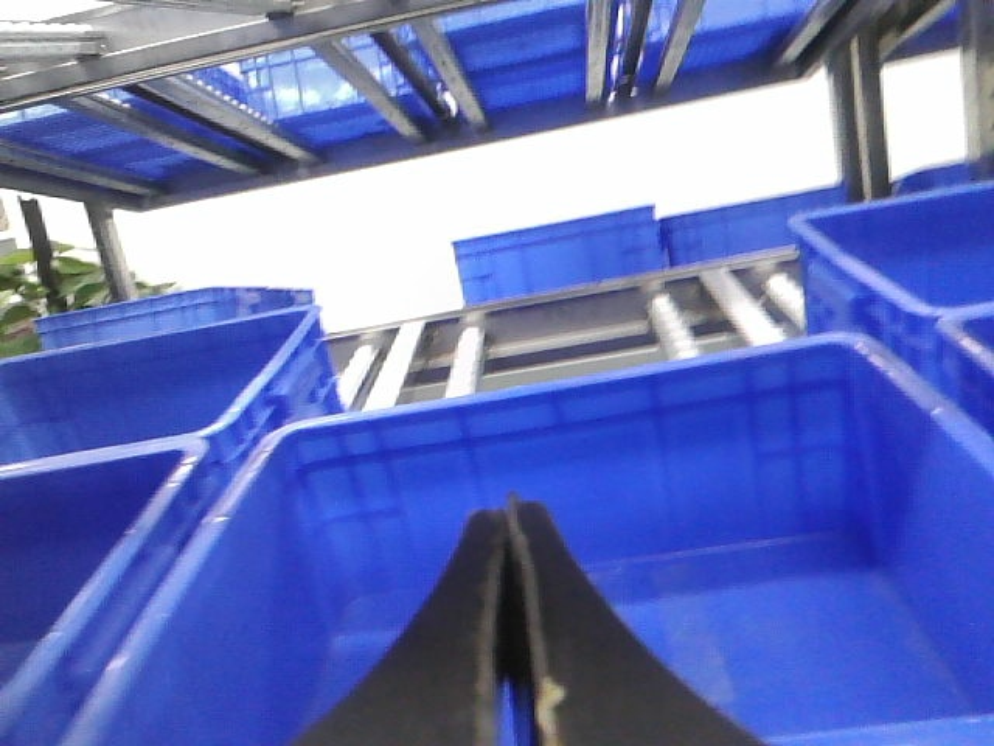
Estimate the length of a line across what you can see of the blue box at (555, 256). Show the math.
Physical span ≈ 40.7 cm
Edges: (460, 274), (657, 237)
Span in the image = √((657 - 460)² + (274 - 237)²) = 200 px
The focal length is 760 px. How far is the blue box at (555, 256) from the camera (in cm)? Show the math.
Depth = focal length × physical span / span in the image = 760 × 40.7 / 200 = 154.7 cm
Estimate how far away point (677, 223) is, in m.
1.829
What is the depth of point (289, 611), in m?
0.524
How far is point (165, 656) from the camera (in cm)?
38.3
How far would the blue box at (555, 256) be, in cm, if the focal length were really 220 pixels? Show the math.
Depth = focal length × physical span / span in the image = 220 × 40.7 / 200 = 44.8 cm
